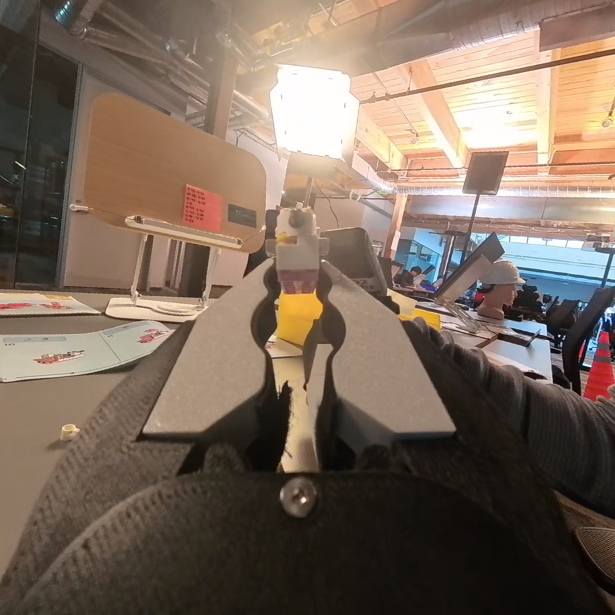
(1) How far away does the grey table located at (3, 476) sit from the point where this was shot? Use cm.
Solution: about 17.0 cm
(2) camera to the open booklet located at (72, 353) distance pls
Use cm.
Solution: about 33.3 cm
(3) I'd like to know which is nearer the camera: the point at (106, 258) or the bright lamp located at (313, 114).
Solution: the bright lamp located at (313, 114)
(4) Find the distance between the point at (236, 387) and the yellow bin located at (295, 316). Use cm.
Solution: about 47.7 cm
(5) Estimate how far the open booklet located at (72, 353) lies from the bright lamp located at (313, 114) in the physical scene. Use cm.
Solution: about 90.6 cm
(6) Work out whether the yellow bin located at (295, 316) or the small brick model located at (297, 249) is the more distant one.
Solution: the yellow bin
